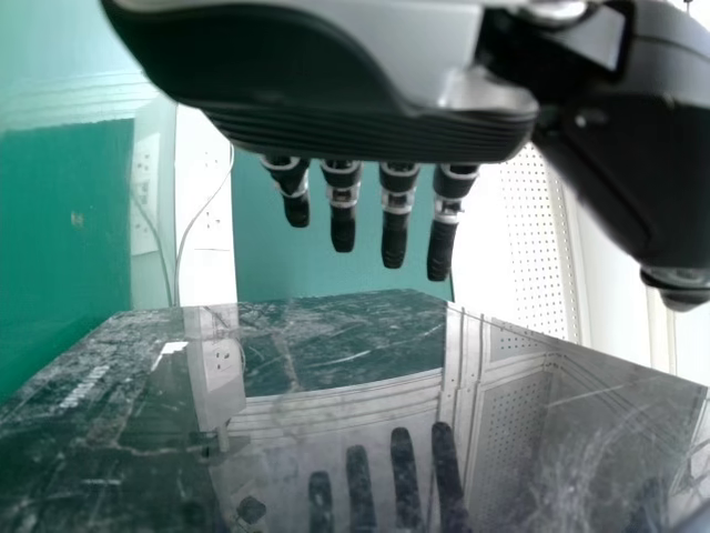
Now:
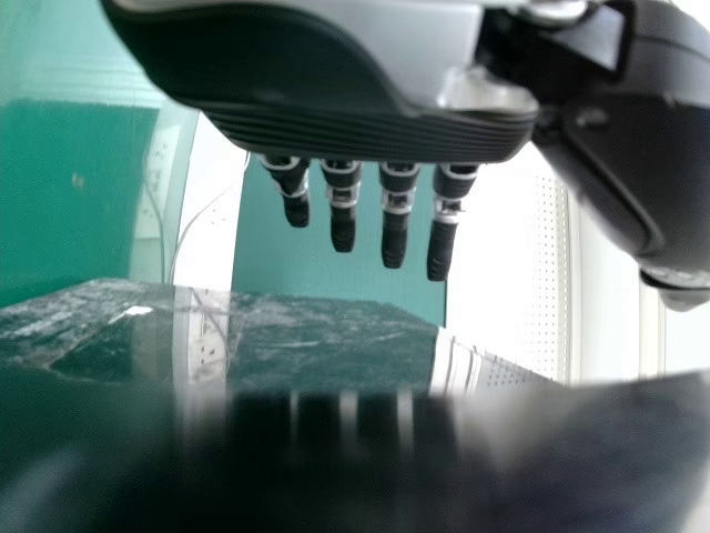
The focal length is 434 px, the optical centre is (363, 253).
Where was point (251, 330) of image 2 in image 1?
[297, 348]
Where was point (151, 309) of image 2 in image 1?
[186, 342]
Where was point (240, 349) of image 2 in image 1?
[298, 375]
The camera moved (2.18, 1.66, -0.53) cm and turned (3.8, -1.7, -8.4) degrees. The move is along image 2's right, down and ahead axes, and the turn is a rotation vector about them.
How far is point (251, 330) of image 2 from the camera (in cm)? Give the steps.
Same point in image 1: (297, 348)
Lens distortion: small
Corrected for the turn = (297, 348) rotated by (-3.8, 1.7, 8.4) degrees = (294, 368)
Shift in x = 294 - 251 = 43 px
Pixels from centre = 294 - 363 = -69 px
Depth = (focal length * move right - pixels from centre * move ahead) / shift = (434 * 2.18 - (-69) * (-0.53)) / 43 = (946.12 - 36.57) / 43 = 909.55 / 43 = 21.2 cm
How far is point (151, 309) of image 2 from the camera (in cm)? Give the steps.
Same point in image 1: (186, 342)
Lens distortion: too large to triangulate
Depth: about 21.7 cm
